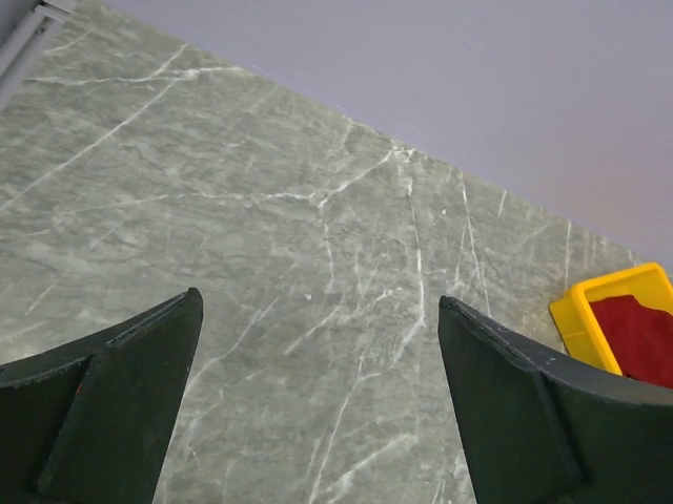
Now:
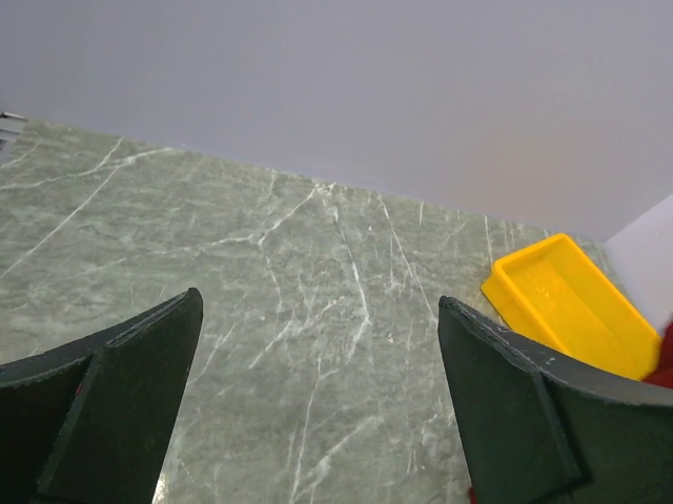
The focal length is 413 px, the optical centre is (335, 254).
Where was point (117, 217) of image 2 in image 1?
[165, 143]
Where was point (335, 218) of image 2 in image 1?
[408, 192]
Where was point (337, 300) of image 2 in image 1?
[393, 291]
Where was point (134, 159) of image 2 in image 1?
[195, 73]
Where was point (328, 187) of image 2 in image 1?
[407, 152]
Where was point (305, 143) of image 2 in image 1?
[395, 95]
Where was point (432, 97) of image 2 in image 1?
[567, 72]
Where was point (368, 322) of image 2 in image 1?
[422, 324]
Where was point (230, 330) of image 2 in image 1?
[271, 304]
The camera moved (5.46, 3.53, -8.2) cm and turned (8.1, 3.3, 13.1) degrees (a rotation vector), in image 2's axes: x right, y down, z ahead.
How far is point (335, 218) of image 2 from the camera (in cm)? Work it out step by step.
Match in image 1: (408, 192)
Lens distortion: small
With the camera's turn undone = (408, 192) rotated by (-8.1, -3.3, -13.1) degrees = (374, 239)
Disparity in x = 374 − 335 = 39 px
Pixels from centre = 374 − 335 = 39 px
Depth = (focal length × move right − pixels from centre × move ahead) ÷ disparity = (413 × 5.46 − 39 × (-8.2)) ÷ 39 = (2254.98 − (-319.8)) ÷ 39 = 2574.78 ÷ 39 = 66.0 cm
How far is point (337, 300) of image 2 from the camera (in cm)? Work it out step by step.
Match in image 1: (393, 291)
Lens distortion: small
With the camera's turn undone = (393, 291) rotated by (-8.1, -3.3, -13.1) degrees = (384, 338)
Disparity in x = 384 − 337 = 47 px
Pixels from centre = 384 − 335 = 49 px
Depth = (focal length × move right − pixels from centre × move ahead) ÷ disparity = (413 × 5.46 − 49 × (-8.2)) ÷ 47 = (2254.98 − (-401.8)) ÷ 47 = 2656.78 ÷ 47 = 56.5 cm
